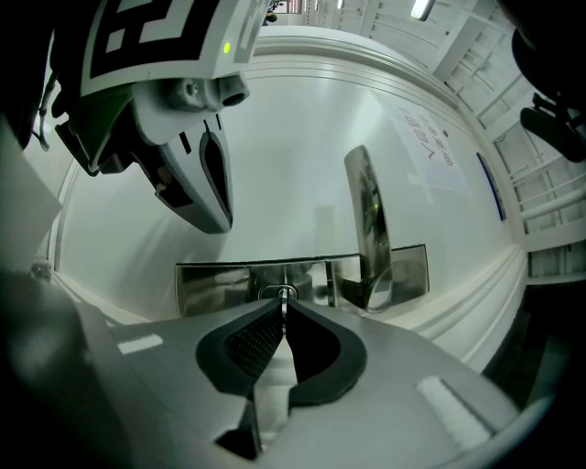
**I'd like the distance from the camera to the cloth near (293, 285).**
I'd need a view that shows the cloth, and this one doesn't.

**Any idea how far the lever near (368, 220) is from the spot at pixel (232, 155)?**
Best guess: 191 millimetres.

